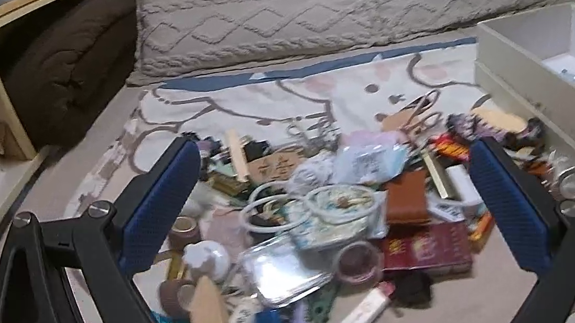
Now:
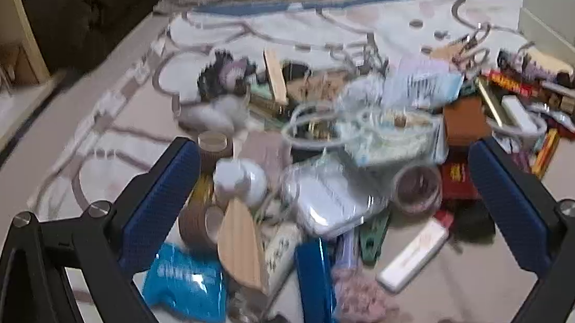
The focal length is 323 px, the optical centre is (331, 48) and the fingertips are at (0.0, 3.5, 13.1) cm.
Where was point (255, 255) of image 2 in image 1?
[221, 322]
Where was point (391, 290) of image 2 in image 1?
out of view
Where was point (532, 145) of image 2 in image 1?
[475, 212]
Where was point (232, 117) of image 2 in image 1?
[198, 200]
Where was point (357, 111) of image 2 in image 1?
[307, 192]
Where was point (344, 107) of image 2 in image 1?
[295, 188]
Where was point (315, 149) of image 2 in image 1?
[269, 232]
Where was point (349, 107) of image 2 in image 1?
[300, 188]
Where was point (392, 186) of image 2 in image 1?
[335, 262]
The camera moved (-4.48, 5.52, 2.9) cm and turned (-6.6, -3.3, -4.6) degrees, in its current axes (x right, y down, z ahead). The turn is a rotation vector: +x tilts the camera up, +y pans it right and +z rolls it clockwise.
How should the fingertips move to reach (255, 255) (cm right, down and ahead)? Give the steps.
Match in image 1: (221, 322)
Lens distortion: too large to triangulate
Depth by eye: about 18.2 cm
Right of the camera: about -5.2 cm
Down from the camera: about 14.0 cm
From the fingertips = (right, down, depth) - fingertips = (-5.2, 14.0, 18.2) - (0.0, 3.5, 13.1) = (-5.2, 10.5, 5.1) cm
Is that point where the fingertips would close? no
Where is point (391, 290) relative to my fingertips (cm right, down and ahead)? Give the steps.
Match in image 1: out of view, so can't triangulate
Depth by eye: about 17.9 cm
Right of the camera: about 4.2 cm
Down from the camera: about 17.1 cm
From the fingertips = (right, down, depth) - fingertips = (4.2, 17.1, 17.9) - (0.0, 3.5, 13.1) = (4.2, 13.6, 4.8) cm
Is that point where the fingertips would close? no
